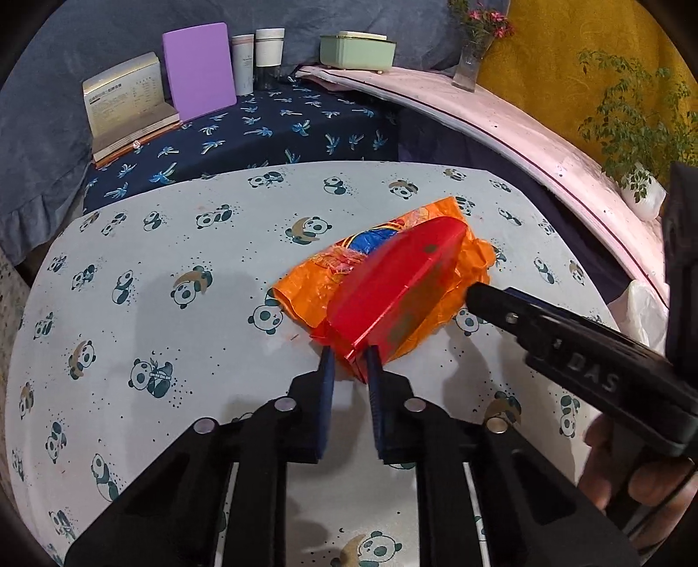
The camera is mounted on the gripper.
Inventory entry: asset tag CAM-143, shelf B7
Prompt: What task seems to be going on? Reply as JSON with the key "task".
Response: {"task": "picking up a wrapper from the table with a gripper"}

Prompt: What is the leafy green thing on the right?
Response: a potted plant

Prompt: Looking at this photo, what's the depth of the glossy red foil packet near (392,279)? In cm, please. Just the number.
Response: 12.3

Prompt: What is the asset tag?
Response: CAM-143

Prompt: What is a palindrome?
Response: A palindrome is a word or phrase that reads the same forwards and backwards.

Prompt: How big is the depth gap between pixel (407,61) and pixel (170,365)? In cm, please. Just the number.
Response: 63.6

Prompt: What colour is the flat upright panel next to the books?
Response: purple

